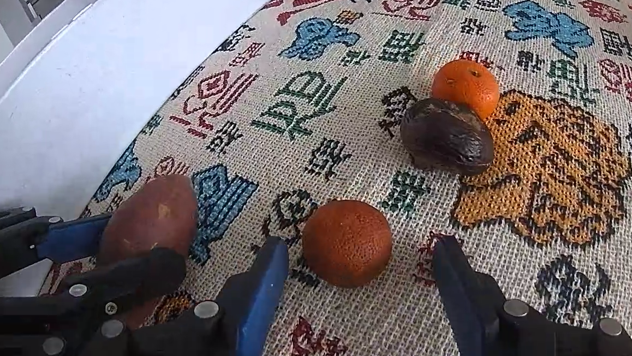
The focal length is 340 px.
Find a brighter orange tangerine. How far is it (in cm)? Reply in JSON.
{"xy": [466, 86], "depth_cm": 14.8}
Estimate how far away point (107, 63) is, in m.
0.172
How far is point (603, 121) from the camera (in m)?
0.148
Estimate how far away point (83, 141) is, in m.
0.167
